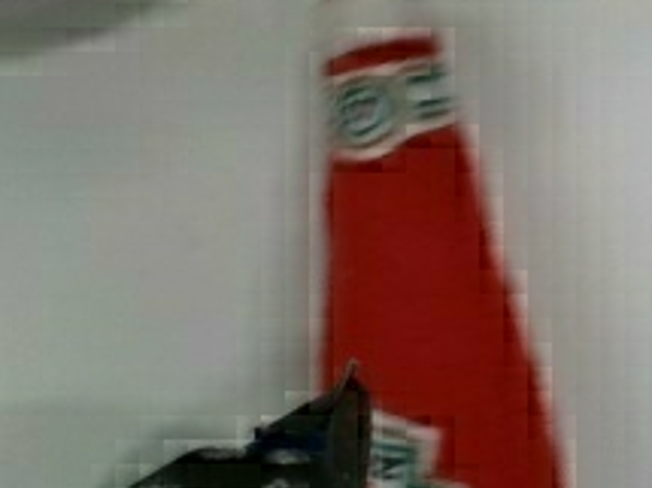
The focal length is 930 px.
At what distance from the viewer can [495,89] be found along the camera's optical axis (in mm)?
266

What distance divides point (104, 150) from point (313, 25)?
2.76 inches

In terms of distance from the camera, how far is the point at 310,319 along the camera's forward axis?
0.264 m

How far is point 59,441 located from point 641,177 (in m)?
0.181

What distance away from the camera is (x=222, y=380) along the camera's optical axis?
0.265m

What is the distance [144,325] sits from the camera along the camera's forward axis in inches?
10.57

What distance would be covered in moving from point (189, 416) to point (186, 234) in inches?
2.01

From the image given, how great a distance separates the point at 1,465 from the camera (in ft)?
0.893

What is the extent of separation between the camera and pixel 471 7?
26.8cm

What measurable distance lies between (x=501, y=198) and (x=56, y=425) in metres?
0.140

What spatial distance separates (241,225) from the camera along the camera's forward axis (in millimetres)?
271

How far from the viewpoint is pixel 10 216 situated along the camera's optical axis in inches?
10.85

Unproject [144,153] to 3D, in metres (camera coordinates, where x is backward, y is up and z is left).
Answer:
(-0.275, 0.026, 0.052)

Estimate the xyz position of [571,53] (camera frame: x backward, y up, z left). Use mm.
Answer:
(-266, 55, -71)

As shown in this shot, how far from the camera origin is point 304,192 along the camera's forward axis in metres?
0.269

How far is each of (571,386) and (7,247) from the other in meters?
0.165

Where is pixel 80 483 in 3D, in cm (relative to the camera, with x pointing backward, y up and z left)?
(-26.7, -6.6, 6.7)

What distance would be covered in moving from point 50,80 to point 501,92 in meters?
0.130
